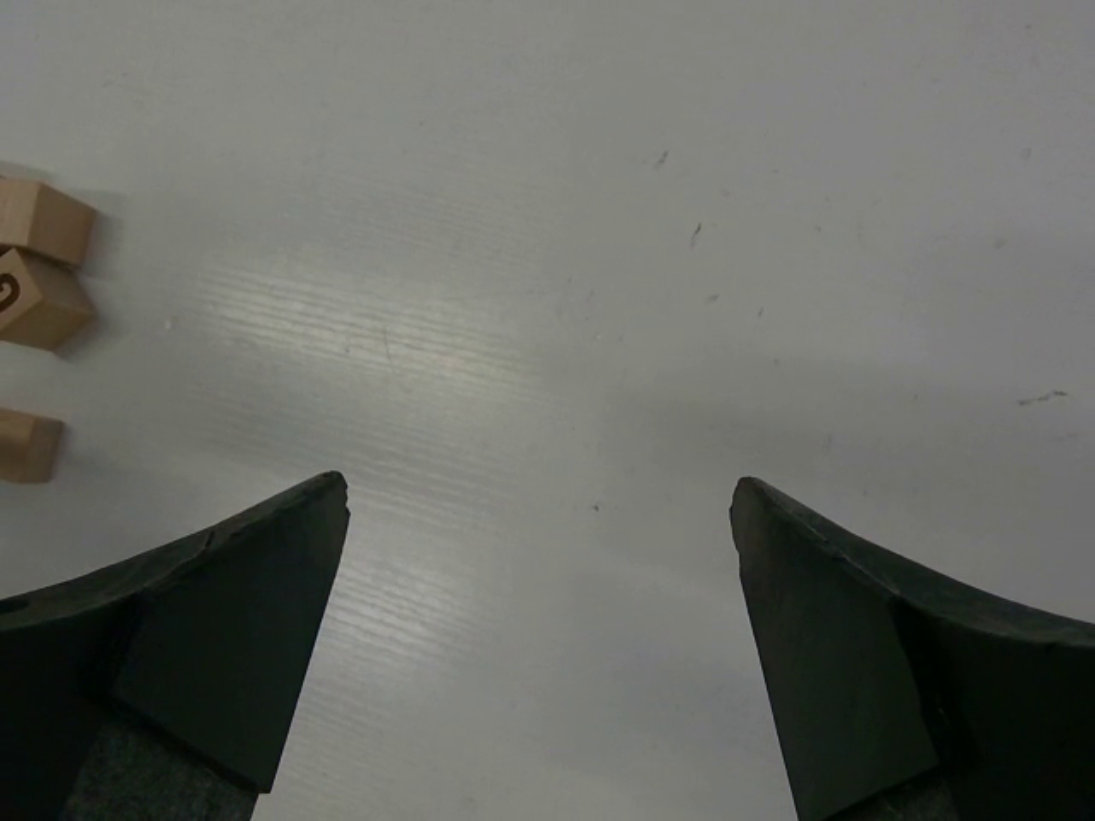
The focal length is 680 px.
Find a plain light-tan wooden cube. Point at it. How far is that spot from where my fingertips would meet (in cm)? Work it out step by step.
Where the fingertips would meet: at (537, 490), depth: about 14.9 cm
Plain light-tan wooden cube: at (28, 437), depth: about 29.3 cm
Forward = object depth - fingertip depth = 29.3 - 14.9 = 14.4 cm
Right of the fingertips: about -23.0 cm
Down from the fingertips: about -0.5 cm
Straight-line distance = sqrt(forward^2 + right^2 + down^2) = sqrt(14.4^2 + (-23.0)^2 + (-0.5)^2) = 27.1 cm
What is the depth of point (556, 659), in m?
0.270
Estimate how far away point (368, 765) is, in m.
0.275
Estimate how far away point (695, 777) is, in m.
0.259
